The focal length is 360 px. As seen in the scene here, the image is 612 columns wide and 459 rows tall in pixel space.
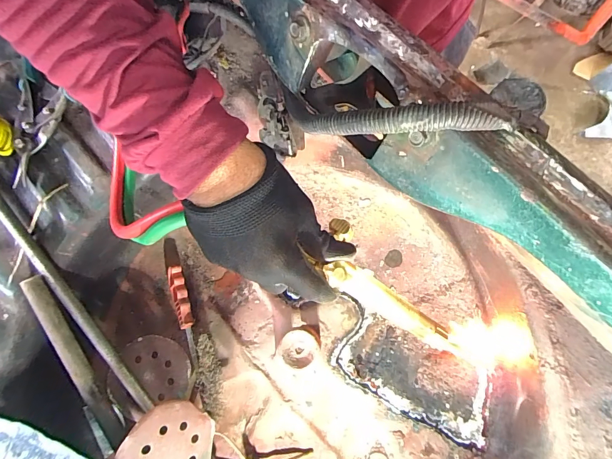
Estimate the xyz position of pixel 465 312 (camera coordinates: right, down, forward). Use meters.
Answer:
(0.232, 0.121, 0.525)

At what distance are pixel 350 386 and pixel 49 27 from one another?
50.6 centimetres

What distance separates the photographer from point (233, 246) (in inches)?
10.50

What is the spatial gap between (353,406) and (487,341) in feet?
0.685

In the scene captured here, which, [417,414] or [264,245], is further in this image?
[417,414]

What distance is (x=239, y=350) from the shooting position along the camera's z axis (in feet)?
1.701

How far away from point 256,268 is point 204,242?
55mm

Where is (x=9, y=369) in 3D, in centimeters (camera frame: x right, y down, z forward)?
(-35.1, 16.6, 42.7)

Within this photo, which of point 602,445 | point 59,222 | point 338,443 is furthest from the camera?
point 338,443

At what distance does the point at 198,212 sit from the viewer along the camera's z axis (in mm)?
265

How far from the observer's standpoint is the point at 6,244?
45.0cm

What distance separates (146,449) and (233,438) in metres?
0.141

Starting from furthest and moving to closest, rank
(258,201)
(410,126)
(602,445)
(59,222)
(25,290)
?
1. (59,222)
2. (25,290)
3. (602,445)
4. (258,201)
5. (410,126)

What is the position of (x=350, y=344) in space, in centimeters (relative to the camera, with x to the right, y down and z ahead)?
(6.4, 16.7, 52.5)

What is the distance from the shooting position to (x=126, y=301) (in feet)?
1.859

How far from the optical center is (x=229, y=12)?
1.600 feet

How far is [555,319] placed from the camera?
401mm

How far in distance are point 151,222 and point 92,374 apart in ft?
0.819

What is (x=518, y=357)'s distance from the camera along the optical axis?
0.458 metres

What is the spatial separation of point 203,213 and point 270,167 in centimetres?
6.0

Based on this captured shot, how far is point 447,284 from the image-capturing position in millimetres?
543

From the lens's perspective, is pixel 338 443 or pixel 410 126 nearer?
pixel 410 126
